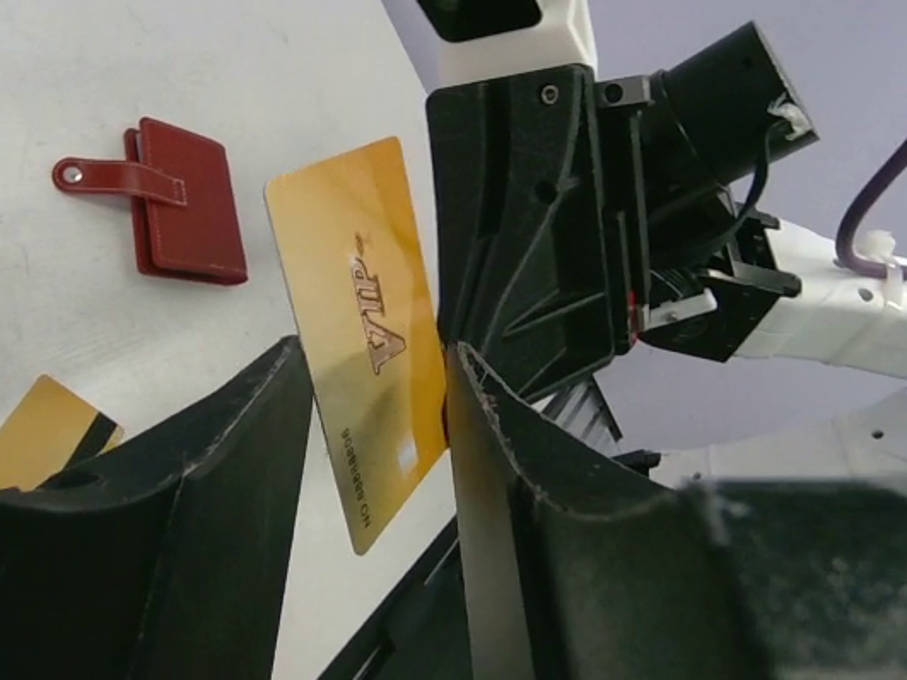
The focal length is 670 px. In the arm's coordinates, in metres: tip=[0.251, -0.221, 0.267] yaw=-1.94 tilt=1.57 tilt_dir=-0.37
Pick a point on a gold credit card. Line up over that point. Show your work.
Gold credit card: pixel (340, 211)
Where the gripper would land: (362, 361)
Gap right in the picture ≈ -0.022 m
Gap up in the picture ≈ 0.024 m
Picture right, in the arm's axes = (cos(yaw), sin(yaw)) = (cos(-1.94), sin(-1.94)) = (-0.361, -0.933)
Picture up, in the arm's axes = (-sin(yaw), cos(yaw)) = (0.933, -0.361)
Move = gap right · picture right + gap up · picture up = -0.022 · (-0.361, -0.933) + 0.024 · (0.933, -0.361) = (0.030, 0.012) m
Goal = tip + move = (0.251, -0.221) + (0.030, 0.012) = (0.281, -0.209) m
Distance to move = √(0.030² + 0.012²) = 0.032 m
Lined up to begin with (within 0.02 m)? 0.032 ≥ 0.02, so no
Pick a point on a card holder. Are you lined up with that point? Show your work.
Card holder: pixel (173, 175)
Where the gripper would land: (362, 361)
Gap right in the picture ≈ 0.031 m (measured in the arm's xy plane; from this camera angle, the point appears left of the landing spot)
Gap up in the picture ≈ 0.242 m
Picture right, in the arm's axes = (cos(yaw), sin(yaw)) = (cos(-1.94), sin(-1.94)) = (-0.361, -0.933)
Picture up, in the arm's axes = (-sin(yaw), cos(yaw)) = (0.933, -0.361)
Move = gap right · picture right + gap up · picture up = 0.031 · (-0.361, -0.933) + 0.242 · (0.933, -0.361) = (0.215, -0.116) m
Goal = tip + move = (0.251, -0.221) + (0.215, -0.116) = (0.466, -0.337) m
Distance to move = √(0.215² + (-0.116)²) = 0.244 m
Lined up (within 0.02 m)? 0.244 ≥ 0.02, so no
